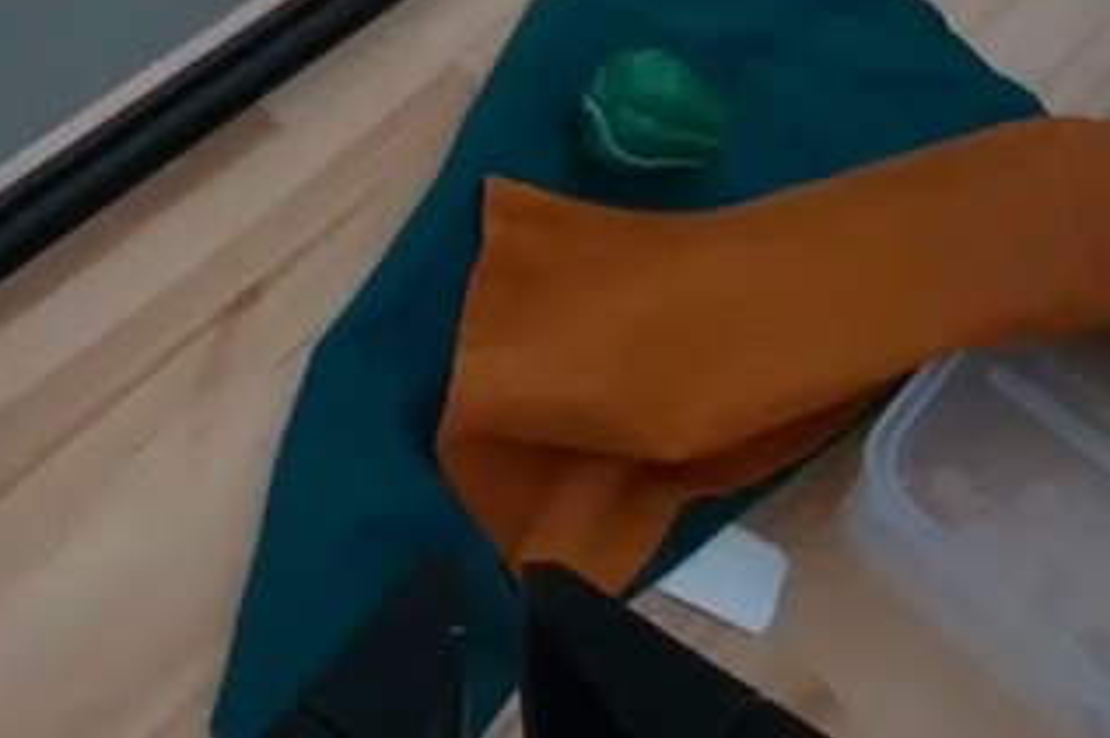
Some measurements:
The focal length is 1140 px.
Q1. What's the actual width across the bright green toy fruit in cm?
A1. approx. 5.5 cm

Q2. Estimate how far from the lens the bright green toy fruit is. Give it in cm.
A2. approx. 43.5 cm

